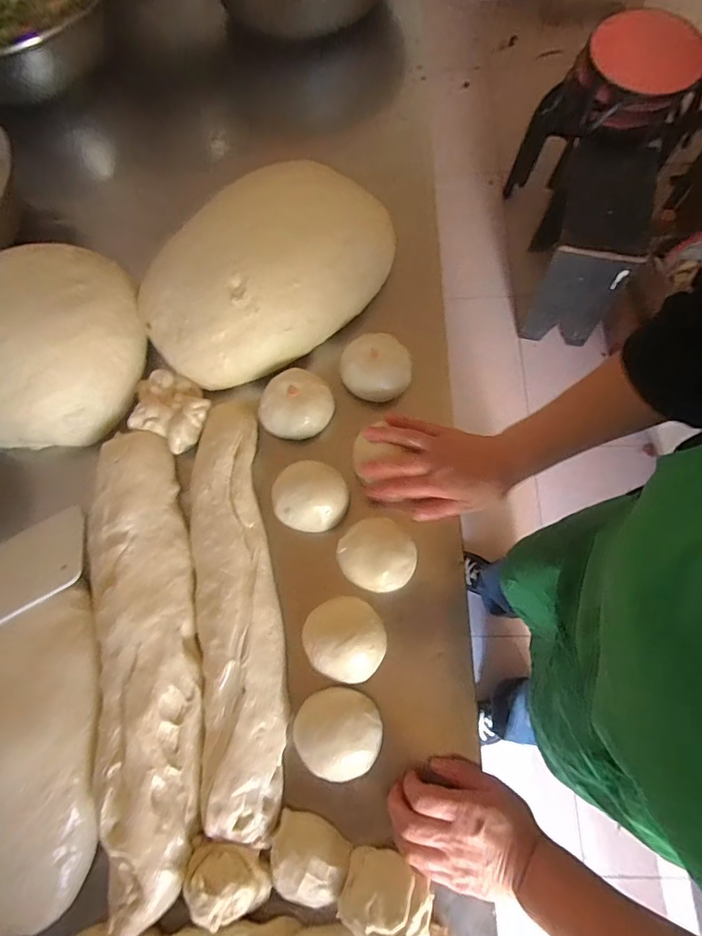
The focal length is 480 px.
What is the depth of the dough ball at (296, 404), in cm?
54.5
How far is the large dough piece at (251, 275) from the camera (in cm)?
55.5
